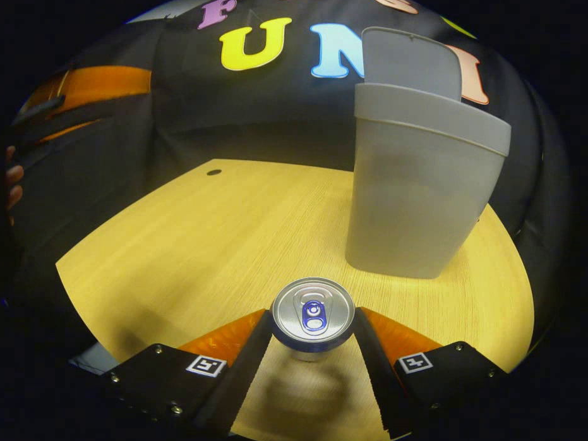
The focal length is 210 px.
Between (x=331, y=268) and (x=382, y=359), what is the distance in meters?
0.219

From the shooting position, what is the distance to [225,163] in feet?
2.308

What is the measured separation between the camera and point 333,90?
49.4cm

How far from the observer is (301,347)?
11.1 centimetres

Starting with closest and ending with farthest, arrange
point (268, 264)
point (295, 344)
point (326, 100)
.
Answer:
point (295, 344) → point (268, 264) → point (326, 100)

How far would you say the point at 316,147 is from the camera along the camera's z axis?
0.635 meters

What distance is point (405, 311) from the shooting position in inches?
8.29

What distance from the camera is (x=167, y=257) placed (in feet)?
1.039

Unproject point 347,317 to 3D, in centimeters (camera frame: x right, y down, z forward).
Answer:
(3.6, 7.7, 12.3)

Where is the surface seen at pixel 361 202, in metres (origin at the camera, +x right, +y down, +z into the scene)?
(0.078, -0.024, 0.225)

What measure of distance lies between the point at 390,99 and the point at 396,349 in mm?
212

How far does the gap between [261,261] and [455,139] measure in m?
0.312

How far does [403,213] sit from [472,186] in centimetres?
8.9

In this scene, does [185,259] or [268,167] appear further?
[268,167]

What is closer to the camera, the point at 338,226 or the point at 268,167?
the point at 338,226

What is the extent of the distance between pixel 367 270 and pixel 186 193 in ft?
1.691

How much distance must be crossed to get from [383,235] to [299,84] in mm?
596

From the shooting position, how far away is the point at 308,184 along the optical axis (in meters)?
0.523

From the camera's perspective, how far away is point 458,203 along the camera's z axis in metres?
0.164

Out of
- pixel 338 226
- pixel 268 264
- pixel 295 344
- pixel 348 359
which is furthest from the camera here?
pixel 338 226

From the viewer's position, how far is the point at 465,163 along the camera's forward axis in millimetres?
136

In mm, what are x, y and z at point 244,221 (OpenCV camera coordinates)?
(-99, 2, 397)
